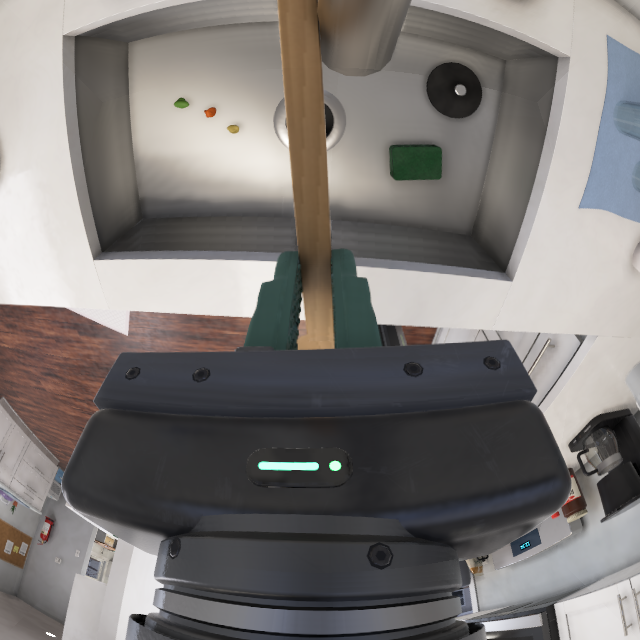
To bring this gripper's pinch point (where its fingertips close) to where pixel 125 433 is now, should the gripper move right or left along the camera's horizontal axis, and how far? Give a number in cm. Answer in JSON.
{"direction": "left", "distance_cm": 4.1}

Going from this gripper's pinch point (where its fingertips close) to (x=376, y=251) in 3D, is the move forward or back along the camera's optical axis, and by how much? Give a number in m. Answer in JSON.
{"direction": "forward", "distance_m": 0.357}

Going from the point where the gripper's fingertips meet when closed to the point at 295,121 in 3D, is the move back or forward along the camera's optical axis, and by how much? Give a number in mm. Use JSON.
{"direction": "back", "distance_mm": 50}

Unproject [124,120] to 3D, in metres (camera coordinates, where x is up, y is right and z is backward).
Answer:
(0.384, -0.376, -0.455)

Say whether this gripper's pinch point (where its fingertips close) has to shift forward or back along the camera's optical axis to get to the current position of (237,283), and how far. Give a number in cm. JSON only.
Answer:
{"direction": "forward", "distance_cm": 31.8}

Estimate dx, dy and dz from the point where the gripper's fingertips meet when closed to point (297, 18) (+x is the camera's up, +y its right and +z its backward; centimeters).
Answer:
(8.8, -0.7, 7.7)

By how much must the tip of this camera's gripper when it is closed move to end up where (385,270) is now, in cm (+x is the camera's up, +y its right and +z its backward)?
(4.6, 9.8, -30.3)

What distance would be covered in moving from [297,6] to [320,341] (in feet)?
0.550

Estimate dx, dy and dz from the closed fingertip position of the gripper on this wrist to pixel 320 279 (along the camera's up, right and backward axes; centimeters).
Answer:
(-0.7, 0.2, 0.5)

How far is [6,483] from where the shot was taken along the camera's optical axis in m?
2.173

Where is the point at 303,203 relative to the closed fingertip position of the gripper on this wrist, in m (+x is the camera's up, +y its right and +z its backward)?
(0.024, -0.005, 0.028)

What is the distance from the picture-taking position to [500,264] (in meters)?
0.516

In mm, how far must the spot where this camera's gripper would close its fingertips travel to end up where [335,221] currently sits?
487

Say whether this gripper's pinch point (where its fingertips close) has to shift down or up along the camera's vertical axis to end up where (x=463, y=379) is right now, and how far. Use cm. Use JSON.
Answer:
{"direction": "down", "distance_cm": 4.0}

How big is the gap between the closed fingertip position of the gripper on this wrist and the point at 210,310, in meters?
0.394

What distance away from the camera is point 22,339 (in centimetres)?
182.7

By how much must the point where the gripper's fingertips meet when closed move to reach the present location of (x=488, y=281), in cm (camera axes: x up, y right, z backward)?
(3.6, 27.5, -30.9)

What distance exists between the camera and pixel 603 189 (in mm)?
350
